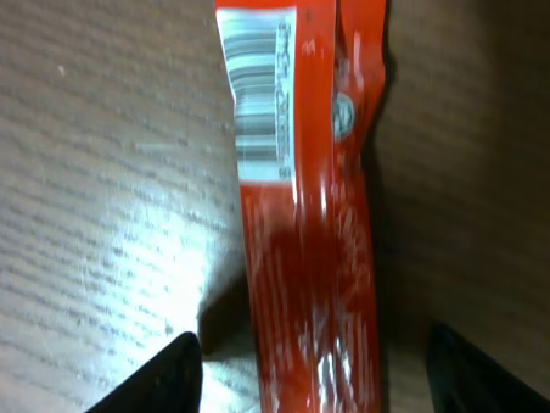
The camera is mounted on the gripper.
### fingers to the crinkled red plastic packet how far
(A) 2.7 inches
(B) 1.4 inches
A

